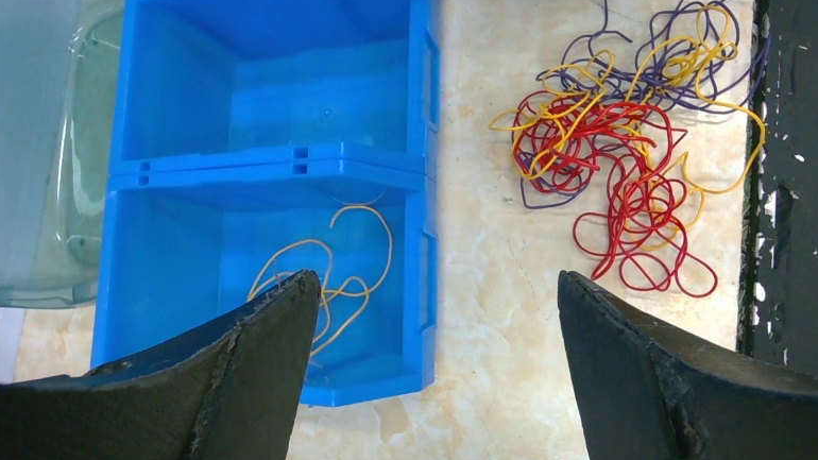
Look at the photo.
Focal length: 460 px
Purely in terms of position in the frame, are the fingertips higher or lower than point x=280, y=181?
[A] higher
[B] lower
B
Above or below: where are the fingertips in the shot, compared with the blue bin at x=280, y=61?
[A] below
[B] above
A
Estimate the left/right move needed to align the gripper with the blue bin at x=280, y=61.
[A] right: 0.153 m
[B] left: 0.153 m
B
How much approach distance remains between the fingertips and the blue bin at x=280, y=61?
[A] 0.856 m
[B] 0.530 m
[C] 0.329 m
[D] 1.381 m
C
